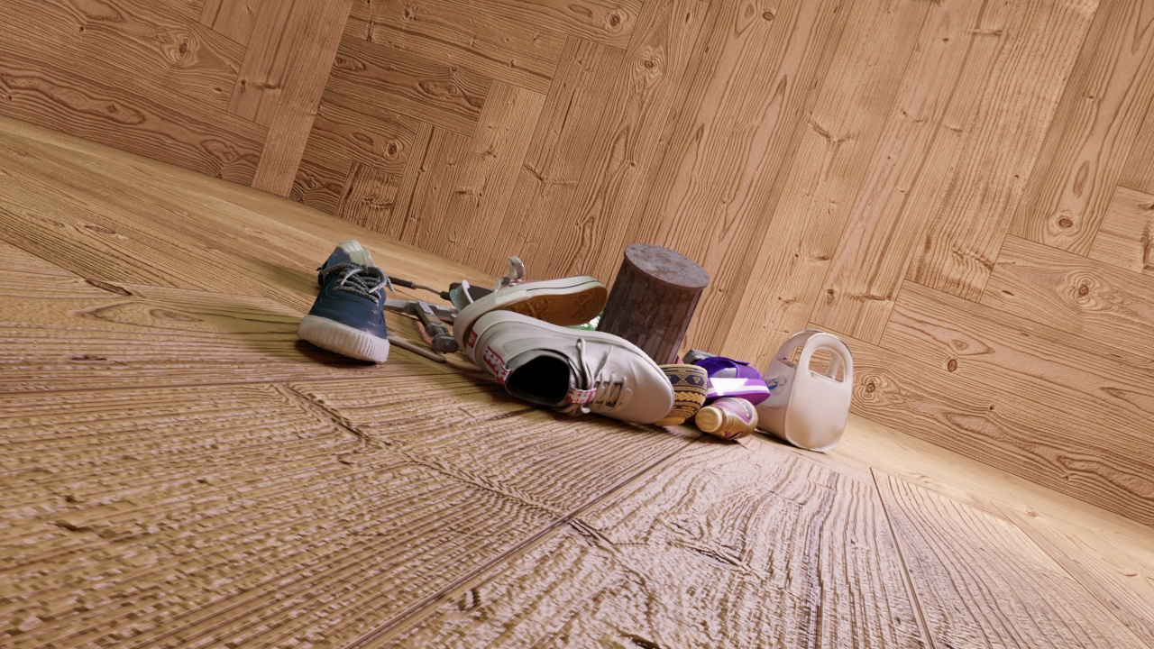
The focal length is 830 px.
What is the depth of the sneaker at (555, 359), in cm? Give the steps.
Edges: (461, 345), (674, 395)
Physical span across the line of sight ≈ 24.6 cm
Span in the image = √((674 - 461)² + (395 - 345)²) = 219 px
Depth = focal length · physical span / span in the image = 830 · 24.6 / 219 = 93.2 cm
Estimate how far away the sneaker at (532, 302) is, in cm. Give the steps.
Edges: (454, 320), (607, 292)
Physical span across the line of sight ≈ 19.5 cm
Span in the image = √((607 - 454)² + (320 - 292)²) = 156 px
Depth = focal length · physical span / span in the image = 830 · 19.5 / 156 = 103.8 cm
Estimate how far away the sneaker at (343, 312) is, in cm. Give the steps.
Edges: (343, 261), (344, 356)
Physical span across the line of sight ≈ 9.8 cm
Span in the image = √((344 - 343)² + (356 - 261)²) = 95 px
Depth = focal length · physical span / span in the image = 830 · 9.8 / 95 = 85.6 cm
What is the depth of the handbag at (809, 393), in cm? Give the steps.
Edges: (807, 329), (807, 449)
Physical span across the line of sight ≈ 20.7 cm
Span in the image = 449 - 329 = 120 px
Depth = focal length · physical span / span in the image = 830 · 20.7 / 120 = 143.2 cm
